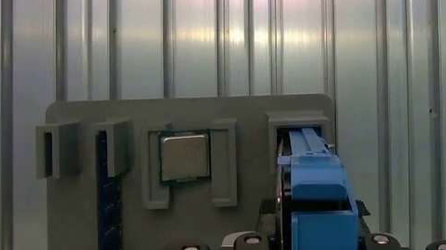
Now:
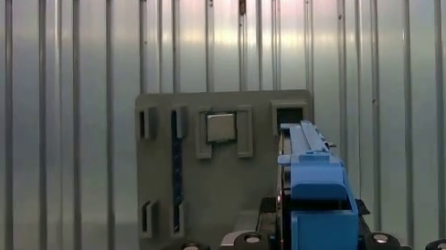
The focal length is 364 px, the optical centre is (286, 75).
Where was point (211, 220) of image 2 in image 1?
out of view
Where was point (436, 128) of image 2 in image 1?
out of view
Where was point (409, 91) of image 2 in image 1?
out of view
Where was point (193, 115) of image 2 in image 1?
[139, 137]
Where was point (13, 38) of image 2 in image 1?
out of view
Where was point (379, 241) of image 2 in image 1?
on the gripper
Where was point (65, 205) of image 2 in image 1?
out of view
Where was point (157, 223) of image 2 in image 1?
out of view
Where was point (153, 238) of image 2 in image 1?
out of view
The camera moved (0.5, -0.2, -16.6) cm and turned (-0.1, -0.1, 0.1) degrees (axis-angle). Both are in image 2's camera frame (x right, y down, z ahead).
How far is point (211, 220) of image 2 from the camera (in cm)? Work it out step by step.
Match in image 1: out of view, so can't triangulate
Estimated depth ≈ 42.3 cm
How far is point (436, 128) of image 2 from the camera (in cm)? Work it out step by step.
Match in image 1: out of view, so can't triangulate
Estimated depth ≈ 44.1 cm
